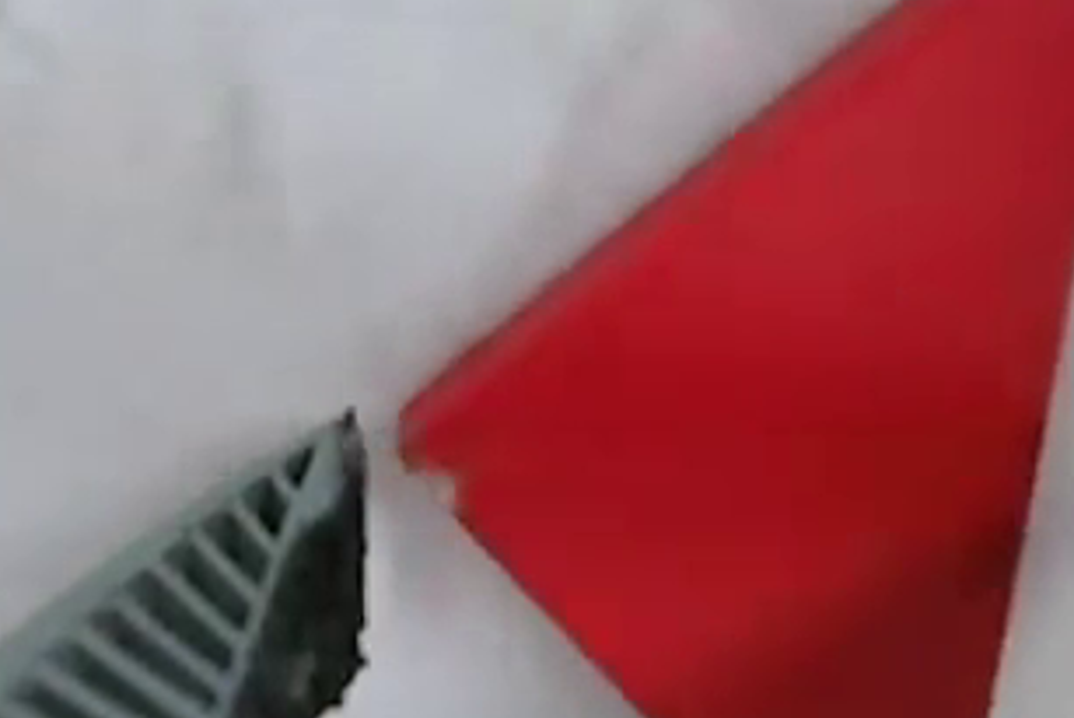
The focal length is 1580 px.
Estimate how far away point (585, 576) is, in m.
0.122
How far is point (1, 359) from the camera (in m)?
0.126
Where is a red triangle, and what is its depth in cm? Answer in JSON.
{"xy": [830, 411], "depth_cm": 12.0}
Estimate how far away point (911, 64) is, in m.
0.115
